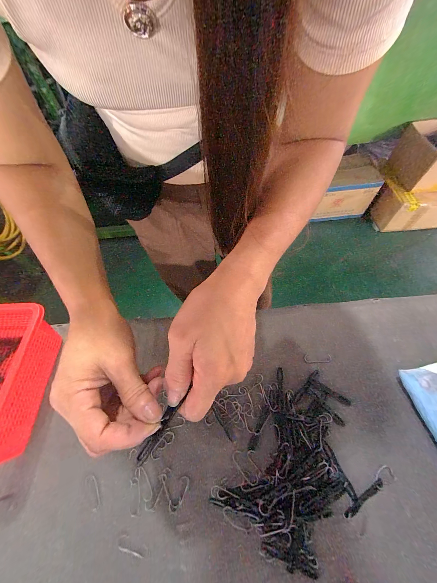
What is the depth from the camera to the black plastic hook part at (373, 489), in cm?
29.2
